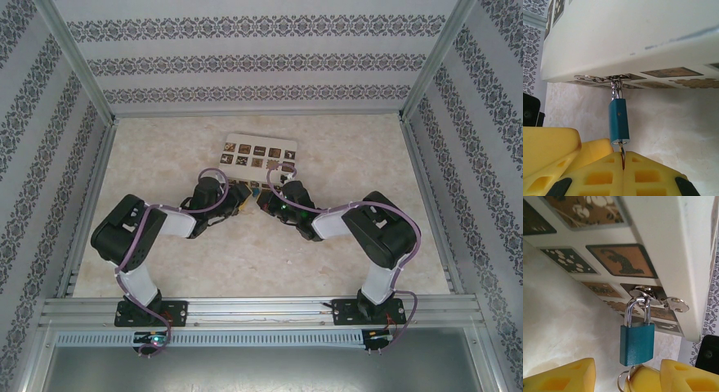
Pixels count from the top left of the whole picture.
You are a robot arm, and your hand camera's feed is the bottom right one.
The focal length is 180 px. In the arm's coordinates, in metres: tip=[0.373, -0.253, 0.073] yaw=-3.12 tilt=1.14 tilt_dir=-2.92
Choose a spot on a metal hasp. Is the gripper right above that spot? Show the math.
Metal hasp: at (674, 303)
Spot straight below the gripper: (551, 344)
Offset right in the image ≈ 0.034 m
Offset up in the image ≈ 0.029 m
Image right, in the arm's axes = (cos(yaw), sin(yaw)) = (cos(-3.12), sin(-3.12)) = (-1.000, -0.022)
Image up, in the arm's axes = (-sin(yaw), cos(yaw)) = (0.022, -1.000)
Move = offset right · image right + offset up · image up = 0.034 · (-1.000, -0.022) + 0.029 · (0.022, -1.000) = (-0.033, -0.030) m
Target = tip + move = (0.373, -0.253) + (-0.033, -0.030) = (0.340, -0.283) m
Distance to move = √((-0.033)² + (-0.030)²) = 0.045 m
Lined up (within 0.02 m)? 0.045 ≥ 0.02, so no
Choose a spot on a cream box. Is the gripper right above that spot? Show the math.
Cream box: at (674, 249)
Spot straight below the gripper: (551, 344)
Offset right in the image ≈ -0.008 m (measured parallel to the ground, though from here the point appears right of the landing spot)
Offset up in the image ≈ 0.060 m
Image right, in the arm's axes = (cos(yaw), sin(yaw)) = (cos(-3.12), sin(-3.12)) = (-1.000, -0.022)
Image up, in the arm's axes = (-sin(yaw), cos(yaw)) = (0.022, -1.000)
Move = offset right · image right + offset up · image up = -0.008 · (-1.000, -0.022) + 0.060 · (0.022, -1.000) = (0.009, -0.060) m
Target = tip + move = (0.373, -0.253) + (0.009, -0.060) = (0.382, -0.313) m
Distance to move = √(0.009² + (-0.060)²) = 0.061 m
Lined up (within 0.02 m)? 0.061 ≥ 0.02, so no
